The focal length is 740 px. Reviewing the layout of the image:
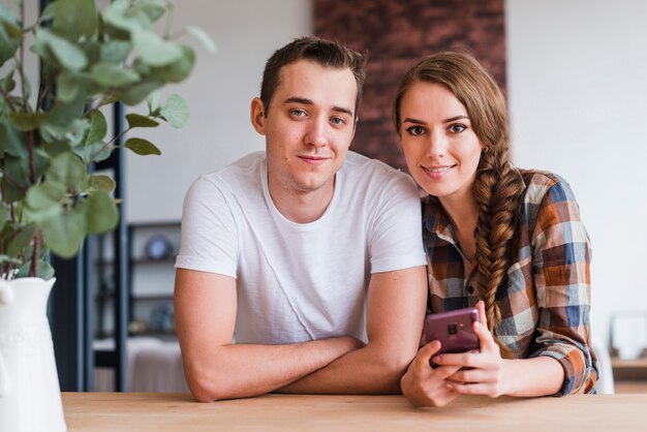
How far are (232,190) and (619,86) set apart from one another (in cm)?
371

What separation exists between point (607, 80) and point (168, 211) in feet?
10.2

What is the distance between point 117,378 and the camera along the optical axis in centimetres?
308

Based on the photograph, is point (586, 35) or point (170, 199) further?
point (170, 199)

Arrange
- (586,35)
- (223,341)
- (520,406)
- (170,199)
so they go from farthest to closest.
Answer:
(170,199) → (586,35) → (223,341) → (520,406)

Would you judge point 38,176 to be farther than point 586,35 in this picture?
No

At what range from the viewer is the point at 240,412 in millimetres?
1134

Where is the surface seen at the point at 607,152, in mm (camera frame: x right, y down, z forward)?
(1743, -391, 4562)

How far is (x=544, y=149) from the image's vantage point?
463 centimetres

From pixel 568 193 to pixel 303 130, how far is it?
545 millimetres

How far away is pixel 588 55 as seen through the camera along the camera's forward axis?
462 cm

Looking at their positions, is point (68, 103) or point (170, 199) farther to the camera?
point (170, 199)

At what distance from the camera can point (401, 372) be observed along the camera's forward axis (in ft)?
4.44

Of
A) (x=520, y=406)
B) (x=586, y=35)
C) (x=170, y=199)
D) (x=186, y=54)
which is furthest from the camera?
(x=170, y=199)

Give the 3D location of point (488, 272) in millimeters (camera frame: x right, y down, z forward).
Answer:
(333, 114, 1499)

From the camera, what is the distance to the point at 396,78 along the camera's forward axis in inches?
187

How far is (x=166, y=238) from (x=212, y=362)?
432 cm

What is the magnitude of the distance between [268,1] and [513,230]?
399cm

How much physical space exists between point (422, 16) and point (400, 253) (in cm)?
359

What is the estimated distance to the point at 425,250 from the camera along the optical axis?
1.59 m

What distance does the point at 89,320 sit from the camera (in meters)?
2.72

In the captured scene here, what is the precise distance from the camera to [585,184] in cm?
458

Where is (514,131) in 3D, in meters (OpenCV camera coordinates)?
(1.19, -0.53, 4.64)
